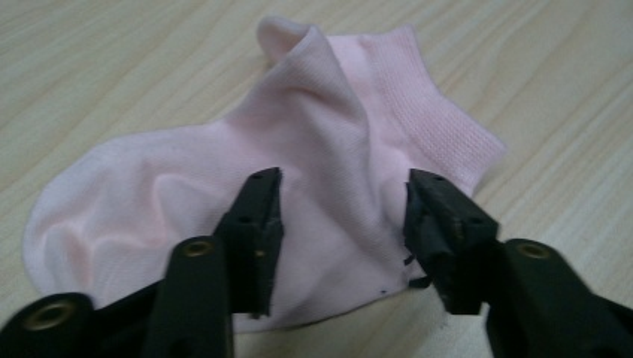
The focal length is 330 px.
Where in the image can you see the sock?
(224, 202)

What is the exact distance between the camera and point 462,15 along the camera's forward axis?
0.465 ft

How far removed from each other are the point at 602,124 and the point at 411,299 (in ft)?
0.333

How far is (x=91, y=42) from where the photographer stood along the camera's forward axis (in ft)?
0.452

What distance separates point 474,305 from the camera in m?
0.070

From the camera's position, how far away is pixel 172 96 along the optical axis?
0.129 metres

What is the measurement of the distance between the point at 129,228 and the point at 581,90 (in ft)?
0.564

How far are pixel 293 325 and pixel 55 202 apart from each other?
8.0 cm

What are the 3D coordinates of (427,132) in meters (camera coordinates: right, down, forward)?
(0.041, -0.018, 0.121)

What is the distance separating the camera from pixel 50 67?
134 millimetres

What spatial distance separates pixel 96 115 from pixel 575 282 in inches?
6.12

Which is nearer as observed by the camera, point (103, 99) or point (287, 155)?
point (287, 155)

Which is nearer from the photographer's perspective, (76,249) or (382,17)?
(76,249)

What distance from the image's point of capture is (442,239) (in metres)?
0.074

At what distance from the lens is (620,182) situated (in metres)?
0.116

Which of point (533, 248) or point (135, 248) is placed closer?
point (533, 248)

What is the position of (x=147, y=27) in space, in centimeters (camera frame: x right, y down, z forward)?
(-7.4, -6.6, 14.0)

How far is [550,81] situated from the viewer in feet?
0.428
